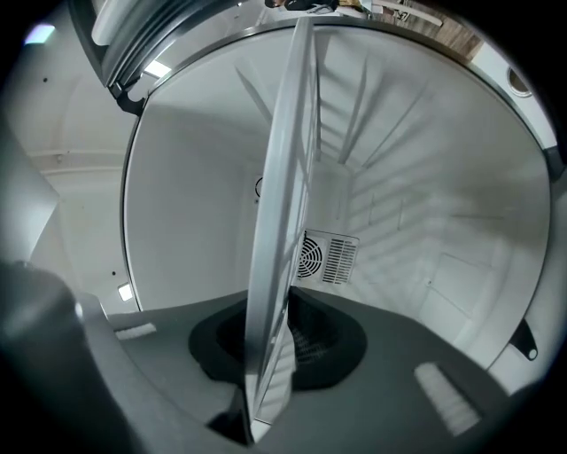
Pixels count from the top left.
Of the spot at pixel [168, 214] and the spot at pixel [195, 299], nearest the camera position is the spot at pixel [168, 214].
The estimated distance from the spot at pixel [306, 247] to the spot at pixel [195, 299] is 22.0 centimetres.
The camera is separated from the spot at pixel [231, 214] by 25.4 centimetres.
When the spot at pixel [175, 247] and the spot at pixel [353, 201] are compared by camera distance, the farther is the spot at pixel [353, 201].
